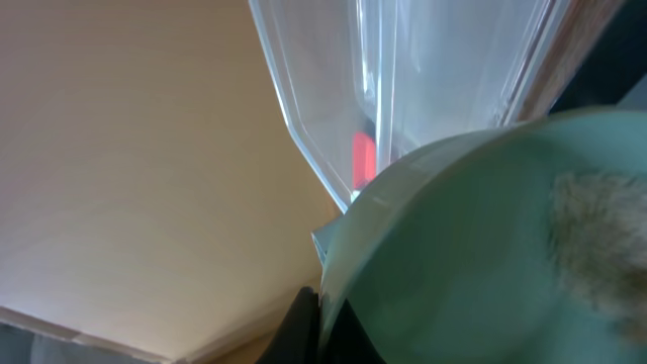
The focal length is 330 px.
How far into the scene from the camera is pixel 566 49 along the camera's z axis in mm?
159

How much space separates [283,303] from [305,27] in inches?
49.66

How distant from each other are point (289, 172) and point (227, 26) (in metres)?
0.39

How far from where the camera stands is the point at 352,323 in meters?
0.07

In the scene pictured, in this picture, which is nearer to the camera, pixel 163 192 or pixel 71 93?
pixel 71 93

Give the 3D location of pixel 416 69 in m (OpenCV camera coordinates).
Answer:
(0.081, -0.094, 0.276)

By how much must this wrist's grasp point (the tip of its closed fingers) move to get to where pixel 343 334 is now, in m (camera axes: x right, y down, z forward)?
(0.005, -0.004, -0.030)

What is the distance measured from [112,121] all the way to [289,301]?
42.74 inches

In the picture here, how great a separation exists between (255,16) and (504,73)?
0.20 m

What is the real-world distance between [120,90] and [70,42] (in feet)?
0.28

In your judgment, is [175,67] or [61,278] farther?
[61,278]

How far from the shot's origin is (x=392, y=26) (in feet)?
0.91

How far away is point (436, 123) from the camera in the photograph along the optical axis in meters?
0.29

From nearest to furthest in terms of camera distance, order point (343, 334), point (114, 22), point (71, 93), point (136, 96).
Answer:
1. point (343, 334)
2. point (114, 22)
3. point (71, 93)
4. point (136, 96)

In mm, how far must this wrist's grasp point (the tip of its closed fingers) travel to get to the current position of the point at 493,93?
186

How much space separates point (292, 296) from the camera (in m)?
1.36

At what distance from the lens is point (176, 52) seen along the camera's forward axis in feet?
1.59

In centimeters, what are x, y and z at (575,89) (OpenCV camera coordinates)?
(12.9, -4.6, 16.4)

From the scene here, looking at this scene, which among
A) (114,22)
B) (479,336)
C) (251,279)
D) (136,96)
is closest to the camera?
(479,336)

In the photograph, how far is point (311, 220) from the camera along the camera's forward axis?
1.03m

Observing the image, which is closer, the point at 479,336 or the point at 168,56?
the point at 479,336

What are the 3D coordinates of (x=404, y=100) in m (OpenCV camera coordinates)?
(0.081, -0.077, 0.315)

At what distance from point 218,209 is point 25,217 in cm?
34.6

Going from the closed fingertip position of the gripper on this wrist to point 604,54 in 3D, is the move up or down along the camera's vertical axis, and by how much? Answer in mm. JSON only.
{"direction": "up", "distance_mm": 92}

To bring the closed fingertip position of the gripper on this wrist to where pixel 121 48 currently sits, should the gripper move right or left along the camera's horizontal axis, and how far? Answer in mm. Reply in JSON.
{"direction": "left", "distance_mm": 272}

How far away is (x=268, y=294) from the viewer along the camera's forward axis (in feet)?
4.09

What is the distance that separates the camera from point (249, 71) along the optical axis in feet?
1.87
